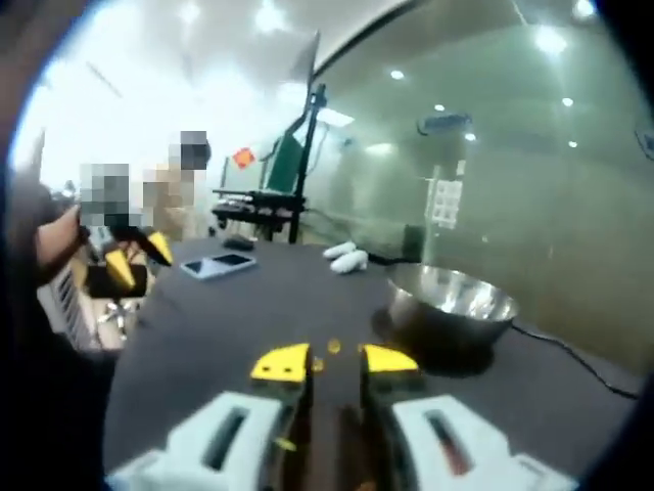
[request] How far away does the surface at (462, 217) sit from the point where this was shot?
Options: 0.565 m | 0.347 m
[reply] 0.565 m
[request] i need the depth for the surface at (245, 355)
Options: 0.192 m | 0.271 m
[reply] 0.192 m
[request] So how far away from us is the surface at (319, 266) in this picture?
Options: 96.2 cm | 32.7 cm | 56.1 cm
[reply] 56.1 cm
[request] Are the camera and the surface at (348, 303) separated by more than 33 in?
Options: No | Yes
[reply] No
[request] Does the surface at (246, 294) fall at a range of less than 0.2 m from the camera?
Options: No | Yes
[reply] No
